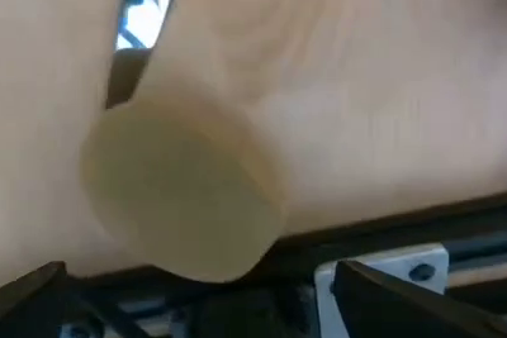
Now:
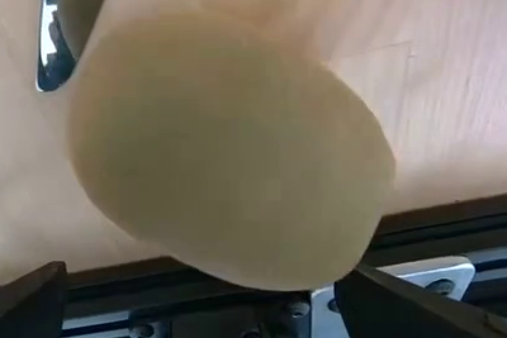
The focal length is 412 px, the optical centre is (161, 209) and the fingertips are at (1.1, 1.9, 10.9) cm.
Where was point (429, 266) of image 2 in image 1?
[408, 251]
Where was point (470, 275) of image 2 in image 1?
[447, 260]
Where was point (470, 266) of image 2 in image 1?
[444, 251]
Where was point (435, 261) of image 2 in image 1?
[414, 247]
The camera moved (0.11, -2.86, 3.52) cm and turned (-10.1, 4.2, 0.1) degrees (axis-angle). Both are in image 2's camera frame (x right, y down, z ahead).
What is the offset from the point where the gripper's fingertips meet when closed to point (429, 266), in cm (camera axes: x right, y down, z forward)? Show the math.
Match in image 1: (408, 251)
Lens distortion: small
Corrected for the turn = (408, 251) rotated by (10.1, -4.2, -0.1) degrees = (368, 178)
Parallax in y = 178 - 266 = -88 px
Pixels from centre = 178 - 209 = -31 px
Depth = (focal length * move down - pixels from centre * move ahead) / parallax = (412 * (-2.86) - (-31) * 3.52) / (-88) = (-1178.32 - (-109.12)) / (-88) = -1069.2 / (-88) = 12.2 cm
Right of the camera = (x - centre x) * depth / focal length = (429 - 161) * 12.2 / 412 = 7.9 cm
Down from the camera = (y - centre y) * depth / focal length = (266 - 209) * 12.2 / 412 = 1.7 cm
Offset = (right, down, depth) - fingertips = (7.9, 1.7, 12.2) - (1.1, 1.9, 10.9) = (6.8, -0.2, 1.3) cm
Between the fingers? no
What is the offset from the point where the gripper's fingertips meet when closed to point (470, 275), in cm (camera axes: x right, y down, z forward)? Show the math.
Match in image 1: (447, 260)
Lens distortion: small
Corrected for the turn = (447, 260) rotated by (10.1, -4.2, -0.1) degrees = (403, 186)
Parallax in y = 186 - 275 = -89 px
Pixels from centre = 186 - 209 = -23 px
Depth = (focal length * move down - pixels from centre * move ahead) / parallax = (412 * (-2.86) - (-23) * 3.52) / (-89) = (-1178.32 - (-80.96)) / (-89) = -1097.36 / (-89) = 12.3 cm
Right of the camera = (x - centre x) * depth / focal length = (470 - 161) * 12.3 / 412 = 9.2 cm
Down from the camera = (y - centre y) * depth / focal length = (275 - 209) * 12.3 / 412 = 2.0 cm
Offset = (right, down, depth) - fingertips = (9.2, 2.0, 12.3) - (1.1, 1.9, 10.9) = (8.1, 0.1, 1.4) cm
Between the fingers? no
